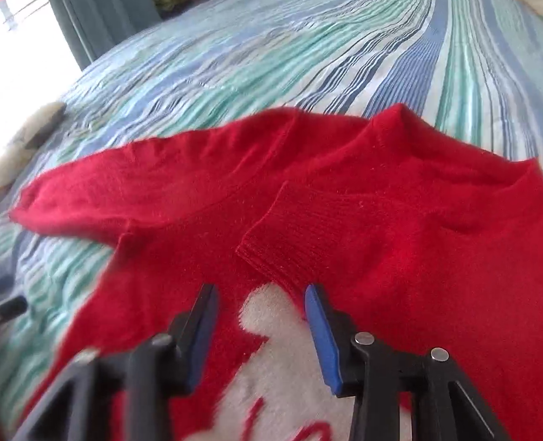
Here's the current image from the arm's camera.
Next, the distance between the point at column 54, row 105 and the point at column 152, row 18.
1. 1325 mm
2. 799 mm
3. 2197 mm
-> 1. 1325 mm
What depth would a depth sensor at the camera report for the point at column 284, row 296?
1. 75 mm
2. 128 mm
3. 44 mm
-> 2. 128 mm
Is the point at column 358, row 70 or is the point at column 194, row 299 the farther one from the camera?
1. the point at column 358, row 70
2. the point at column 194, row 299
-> 1. the point at column 358, row 70
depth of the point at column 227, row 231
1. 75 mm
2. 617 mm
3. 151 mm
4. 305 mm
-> 3. 151 mm
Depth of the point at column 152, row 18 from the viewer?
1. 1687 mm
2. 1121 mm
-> 2. 1121 mm
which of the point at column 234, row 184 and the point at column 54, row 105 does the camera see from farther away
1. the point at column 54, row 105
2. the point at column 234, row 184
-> 1. the point at column 54, row 105
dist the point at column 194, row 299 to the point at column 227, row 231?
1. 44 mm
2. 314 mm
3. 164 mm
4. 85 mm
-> 1. 44 mm
